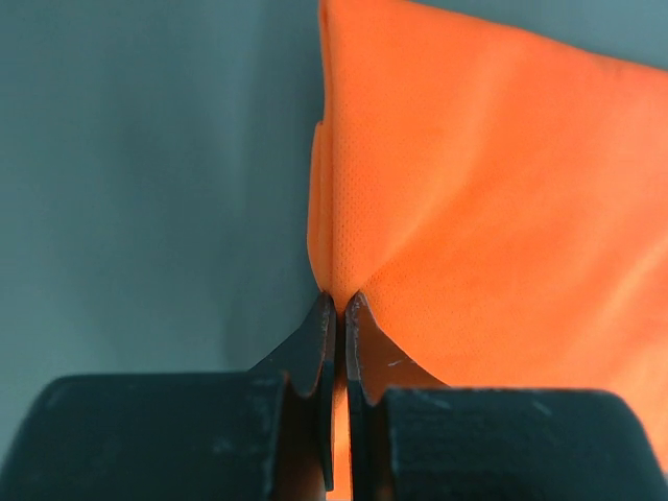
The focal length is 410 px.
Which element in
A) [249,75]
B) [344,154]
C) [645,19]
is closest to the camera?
[344,154]

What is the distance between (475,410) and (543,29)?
0.183 metres

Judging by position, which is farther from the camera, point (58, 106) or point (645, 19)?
point (645, 19)

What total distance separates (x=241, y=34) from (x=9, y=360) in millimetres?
158

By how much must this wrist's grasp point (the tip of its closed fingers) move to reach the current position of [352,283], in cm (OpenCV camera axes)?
(0.3, -0.9, -1.5)

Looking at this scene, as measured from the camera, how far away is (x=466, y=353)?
165 millimetres

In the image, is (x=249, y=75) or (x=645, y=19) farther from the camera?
(x=645, y=19)

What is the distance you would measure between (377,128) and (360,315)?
61mm

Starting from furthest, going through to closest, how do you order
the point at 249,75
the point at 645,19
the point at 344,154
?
the point at 645,19 → the point at 249,75 → the point at 344,154

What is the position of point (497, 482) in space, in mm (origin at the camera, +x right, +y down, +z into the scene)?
(11, 17, 29)

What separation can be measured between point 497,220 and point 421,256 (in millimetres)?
35

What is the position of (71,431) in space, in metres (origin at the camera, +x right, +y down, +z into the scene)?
(-0.021, 0.014, 0.032)

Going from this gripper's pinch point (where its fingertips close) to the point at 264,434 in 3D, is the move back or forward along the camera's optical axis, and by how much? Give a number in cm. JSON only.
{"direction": "back", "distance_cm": 11.6}

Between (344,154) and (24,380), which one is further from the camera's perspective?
(24,380)

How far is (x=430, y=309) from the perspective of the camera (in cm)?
15.7

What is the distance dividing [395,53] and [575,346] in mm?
148

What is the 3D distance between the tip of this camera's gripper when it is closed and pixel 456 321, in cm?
4.8

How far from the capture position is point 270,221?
166 millimetres

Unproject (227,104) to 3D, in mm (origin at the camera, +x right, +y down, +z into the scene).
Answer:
(-42, -55, 152)

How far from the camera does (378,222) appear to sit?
0.135 metres

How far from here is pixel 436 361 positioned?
162mm

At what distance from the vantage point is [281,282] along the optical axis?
0.569ft

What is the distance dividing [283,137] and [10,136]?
0.315 ft

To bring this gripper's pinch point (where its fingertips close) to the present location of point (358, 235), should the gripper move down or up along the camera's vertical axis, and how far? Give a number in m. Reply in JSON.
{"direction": "up", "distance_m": 0.024}

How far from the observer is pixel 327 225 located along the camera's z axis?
5.31 inches

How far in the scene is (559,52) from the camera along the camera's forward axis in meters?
0.152

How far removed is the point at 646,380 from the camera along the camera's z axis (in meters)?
0.204
